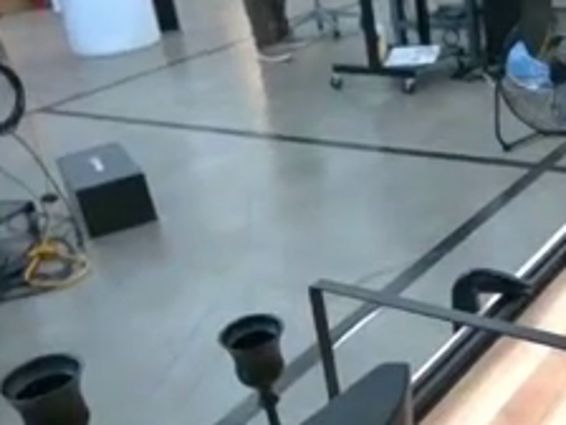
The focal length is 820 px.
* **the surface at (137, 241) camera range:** 2.9m
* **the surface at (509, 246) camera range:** 2.3m
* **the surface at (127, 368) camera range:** 2.1m
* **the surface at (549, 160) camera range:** 2.7m
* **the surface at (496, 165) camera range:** 2.8m
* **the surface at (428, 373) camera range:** 0.7m
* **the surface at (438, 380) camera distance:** 0.7m
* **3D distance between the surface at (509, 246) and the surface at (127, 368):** 1.1m
